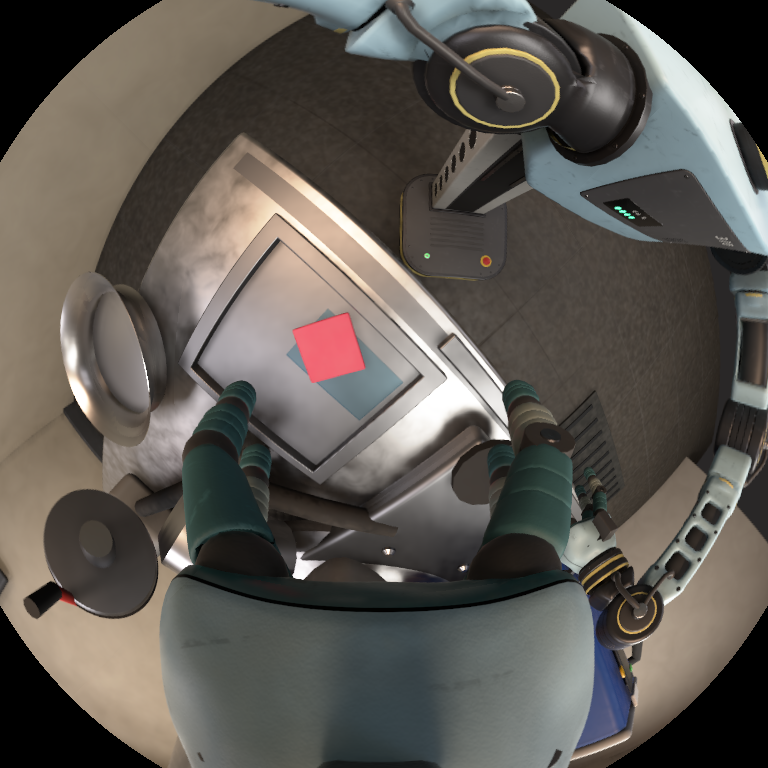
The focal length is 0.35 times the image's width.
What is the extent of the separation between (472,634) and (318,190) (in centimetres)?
49.8

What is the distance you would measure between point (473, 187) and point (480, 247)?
363 millimetres

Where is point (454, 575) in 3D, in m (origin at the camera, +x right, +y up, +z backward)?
(0.219, -0.596, -0.663)

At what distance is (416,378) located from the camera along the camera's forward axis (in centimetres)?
46.1

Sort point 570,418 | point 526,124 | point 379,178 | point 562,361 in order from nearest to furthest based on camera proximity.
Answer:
point 526,124 < point 379,178 < point 562,361 < point 570,418

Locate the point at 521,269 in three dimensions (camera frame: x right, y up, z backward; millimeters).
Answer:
(712, 593, -1171)

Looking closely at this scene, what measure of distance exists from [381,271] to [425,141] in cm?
114.3

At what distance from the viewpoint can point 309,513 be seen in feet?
1.66

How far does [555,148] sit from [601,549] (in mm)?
384

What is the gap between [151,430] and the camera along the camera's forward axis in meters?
0.53

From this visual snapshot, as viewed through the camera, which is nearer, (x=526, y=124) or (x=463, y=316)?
(x=526, y=124)

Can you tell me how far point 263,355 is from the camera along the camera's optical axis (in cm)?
44.6

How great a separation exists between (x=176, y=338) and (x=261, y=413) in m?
0.26

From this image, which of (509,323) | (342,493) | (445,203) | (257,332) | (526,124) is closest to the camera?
(526,124)

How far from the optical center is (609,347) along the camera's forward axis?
132.8 centimetres

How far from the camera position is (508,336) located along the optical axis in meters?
1.31

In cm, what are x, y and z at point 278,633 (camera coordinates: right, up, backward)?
(-1.3, -3.0, -2.0)

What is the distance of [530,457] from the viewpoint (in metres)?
0.06

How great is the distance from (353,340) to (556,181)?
0.36 meters

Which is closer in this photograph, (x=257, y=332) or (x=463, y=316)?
(x=257, y=332)

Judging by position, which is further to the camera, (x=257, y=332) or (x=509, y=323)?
(x=509, y=323)

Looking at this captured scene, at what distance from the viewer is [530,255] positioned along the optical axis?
1139 mm

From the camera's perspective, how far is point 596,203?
0.17 m
